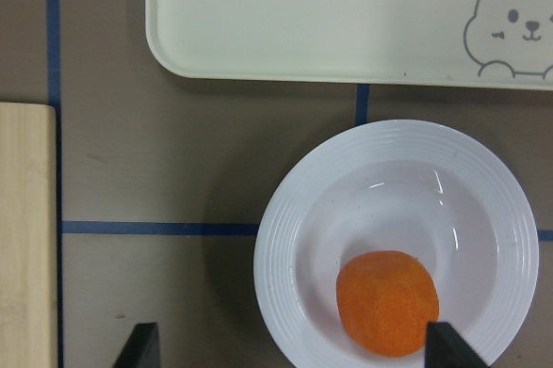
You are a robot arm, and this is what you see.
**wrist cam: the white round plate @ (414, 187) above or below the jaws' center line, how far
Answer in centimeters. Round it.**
Approximately 3 cm up.

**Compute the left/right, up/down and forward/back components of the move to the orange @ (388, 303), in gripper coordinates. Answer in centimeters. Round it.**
Move the gripper 8 cm right, 5 cm down and 14 cm forward.

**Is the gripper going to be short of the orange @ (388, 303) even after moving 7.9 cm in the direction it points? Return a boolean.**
true

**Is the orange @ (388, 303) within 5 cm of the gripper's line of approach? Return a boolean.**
false

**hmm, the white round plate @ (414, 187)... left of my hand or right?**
For the white round plate @ (414, 187), it's right.

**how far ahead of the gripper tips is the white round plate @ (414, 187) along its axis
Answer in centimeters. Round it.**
Approx. 20 cm.

